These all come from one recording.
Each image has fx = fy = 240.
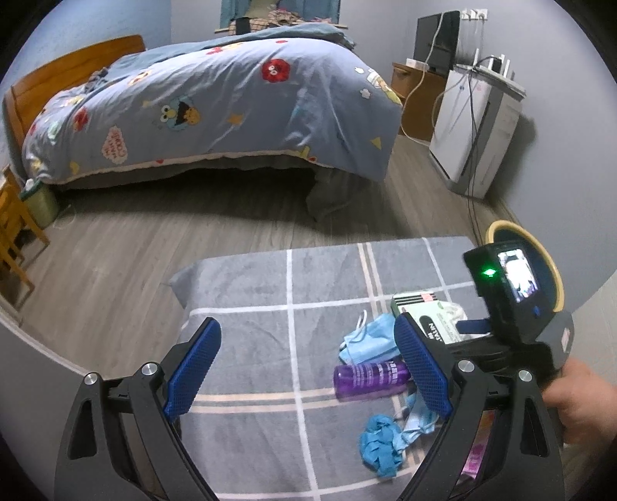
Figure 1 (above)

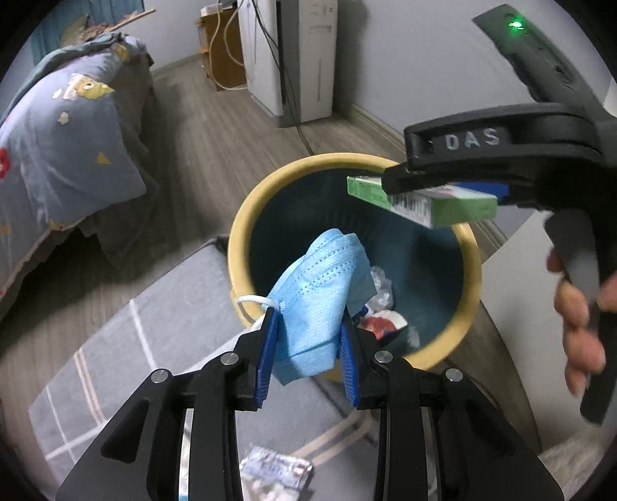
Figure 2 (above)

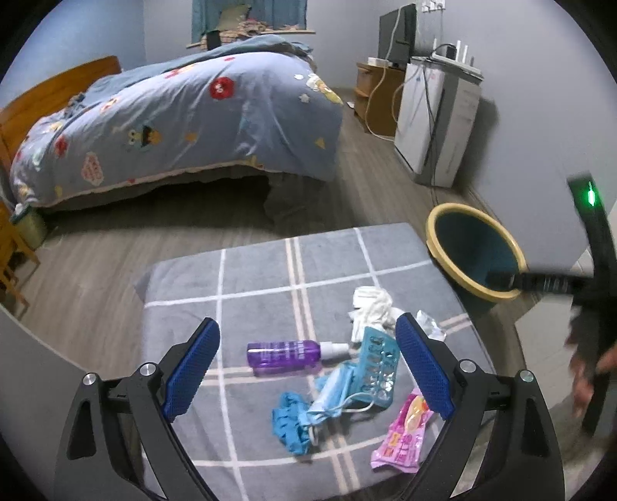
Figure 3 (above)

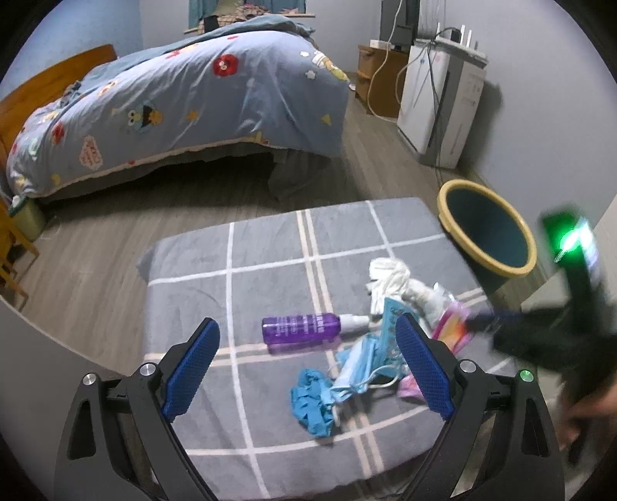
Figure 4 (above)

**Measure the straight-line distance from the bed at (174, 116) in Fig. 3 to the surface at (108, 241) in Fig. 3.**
approximately 58.3 cm

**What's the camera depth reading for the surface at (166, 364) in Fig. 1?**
approximately 7.0 cm

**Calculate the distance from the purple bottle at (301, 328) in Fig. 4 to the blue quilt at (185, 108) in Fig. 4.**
approximately 69.2 cm

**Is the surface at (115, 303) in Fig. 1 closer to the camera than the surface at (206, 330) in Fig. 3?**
no

